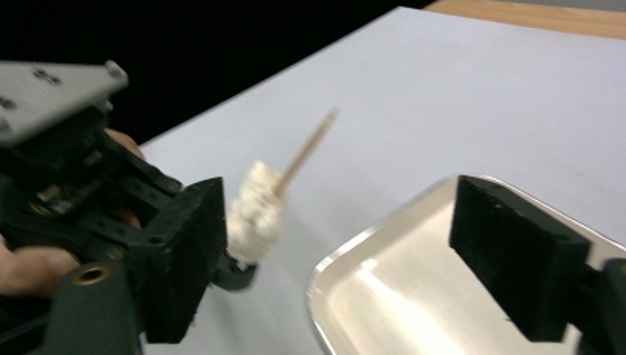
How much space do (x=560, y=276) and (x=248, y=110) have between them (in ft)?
1.35

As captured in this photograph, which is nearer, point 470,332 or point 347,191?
point 470,332

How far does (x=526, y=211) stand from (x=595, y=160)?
214 millimetres

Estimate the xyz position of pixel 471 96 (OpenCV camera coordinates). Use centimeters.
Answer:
(15.2, -7.7, 32.1)

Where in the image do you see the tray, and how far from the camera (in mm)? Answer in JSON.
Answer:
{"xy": [385, 298], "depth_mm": 204}

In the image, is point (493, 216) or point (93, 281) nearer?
point (93, 281)

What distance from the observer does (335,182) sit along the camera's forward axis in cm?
29.3

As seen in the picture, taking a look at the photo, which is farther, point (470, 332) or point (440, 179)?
point (440, 179)

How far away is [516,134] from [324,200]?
0.535 ft

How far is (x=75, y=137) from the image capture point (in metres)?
0.15

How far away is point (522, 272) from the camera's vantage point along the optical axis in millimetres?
73

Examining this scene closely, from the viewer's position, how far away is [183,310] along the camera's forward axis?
73 mm

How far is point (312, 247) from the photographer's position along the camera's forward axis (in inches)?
9.86

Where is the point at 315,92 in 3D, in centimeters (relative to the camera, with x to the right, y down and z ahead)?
(0.3, -10.7, 42.1)

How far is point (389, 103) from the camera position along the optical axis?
35.5 centimetres

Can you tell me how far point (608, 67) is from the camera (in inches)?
11.50

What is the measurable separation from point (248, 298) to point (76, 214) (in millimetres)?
119

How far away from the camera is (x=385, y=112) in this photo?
0.34 m
